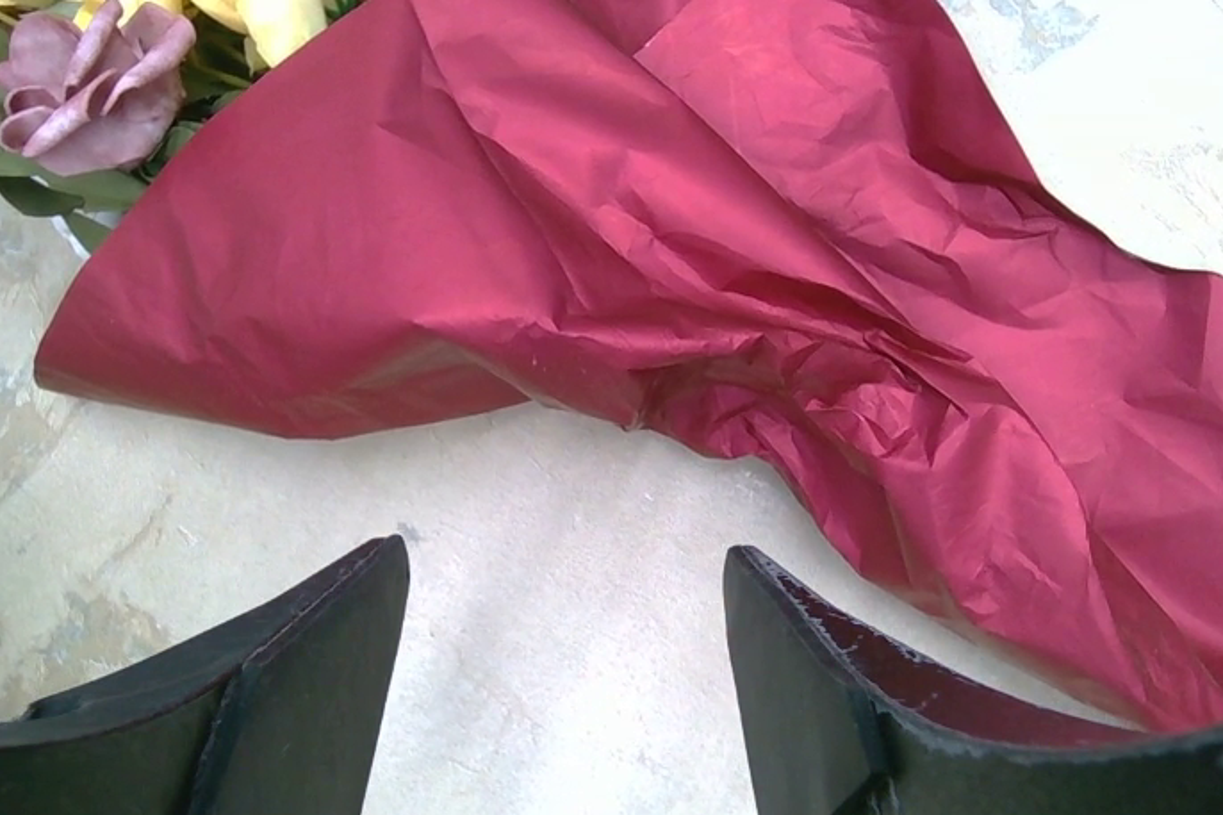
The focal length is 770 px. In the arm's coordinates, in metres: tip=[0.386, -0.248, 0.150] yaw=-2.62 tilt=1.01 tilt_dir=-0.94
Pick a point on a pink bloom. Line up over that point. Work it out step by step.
Pink bloom: at (90, 81)
Spot straight below the gripper: (644, 557)
Error right in the picture ≈ -0.130 m
Error up in the picture ≈ 0.122 m
Picture right, in the arm's axes = (cos(yaw), sin(yaw)) = (cos(-2.62), sin(-2.62)) = (-0.867, -0.498)
Picture up, in the arm's axes = (-sin(yaw), cos(yaw)) = (0.498, -0.867)
Move = error right * picture right + error up * picture up = -0.130 * (-0.867, -0.498) + 0.122 * (0.498, -0.867) = (0.173, -0.041) m
New position = tip + move = (0.386, -0.248) + (0.173, -0.041) = (0.559, -0.289) m
Length of the move = sqrt(0.173^2 + (-0.041)^2) = 0.178 m
Lined up to begin with (within 0.02 m)? 0.178 >= 0.02, so no
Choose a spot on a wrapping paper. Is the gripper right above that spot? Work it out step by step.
Wrapping paper: at (678, 218)
Spot straight below the gripper: (644, 557)
Error right in the picture ≈ 0.020 m
Error up in the picture ≈ 0.090 m
Picture right, in the arm's axes = (cos(yaw), sin(yaw)) = (cos(-2.62), sin(-2.62)) = (-0.867, -0.498)
Picture up, in the arm's axes = (-sin(yaw), cos(yaw)) = (0.498, -0.867)
Move = error right * picture right + error up * picture up = 0.020 * (-0.867, -0.498) + 0.090 * (0.498, -0.867) = (0.027, -0.088) m
New position = tip + move = (0.386, -0.248) + (0.027, -0.088) = (0.413, -0.336) m
Length of the move = sqrt(0.027^2 + (-0.088)^2) = 0.092 m
Lined up (within 0.02 m)? 0.092 >= 0.02, so no
